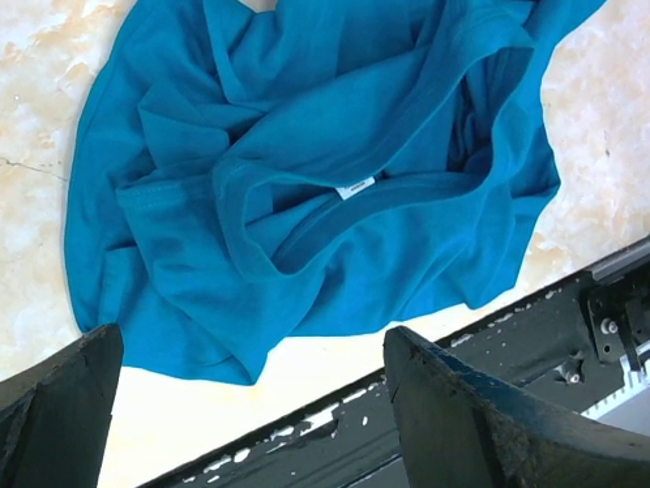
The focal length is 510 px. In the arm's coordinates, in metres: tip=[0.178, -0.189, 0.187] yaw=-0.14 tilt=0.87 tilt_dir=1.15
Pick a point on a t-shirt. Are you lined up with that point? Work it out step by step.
T-shirt: at (326, 163)
Where the gripper would land if lowered vertically: (178, 298)
Offset right in the image ≈ 0.089 m
Offset up in the image ≈ 0.078 m
Image right, in the arm's axes = (cos(yaw), sin(yaw)) = (cos(-0.14), sin(-0.14)) = (0.990, -0.140)
Image up, in the arm's axes = (-sin(yaw), cos(yaw)) = (0.140, 0.990)
Move = offset right * image right + offset up * image up = 0.089 * (0.990, -0.140) + 0.078 * (0.140, 0.990) = (0.099, 0.065) m
New position = tip + move = (0.178, -0.189) + (0.099, 0.065) = (0.277, -0.124) m
Distance to move = sqrt(0.099^2 + 0.065^2) = 0.118 m
Lined up (within 0.02 m)? 0.118 >= 0.02, so no
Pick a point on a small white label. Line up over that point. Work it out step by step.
Small white label: at (346, 192)
Where the gripper would land if lowered vertically: (178, 298)
Offset right in the image ≈ 0.098 m
Offset up in the image ≈ 0.060 m
Image right, in the arm's axes = (cos(yaw), sin(yaw)) = (cos(-0.14), sin(-0.14)) = (0.990, -0.140)
Image up, in the arm's axes = (-sin(yaw), cos(yaw)) = (0.140, 0.990)
Move = offset right * image right + offset up * image up = 0.098 * (0.990, -0.140) + 0.060 * (0.140, 0.990) = (0.105, 0.046) m
New position = tip + move = (0.178, -0.189) + (0.105, 0.046) = (0.283, -0.143) m
Distance to move = sqrt(0.105^2 + 0.046^2) = 0.115 m
Lined up before the move (within 0.02 m)? 0.115 >= 0.02, so no
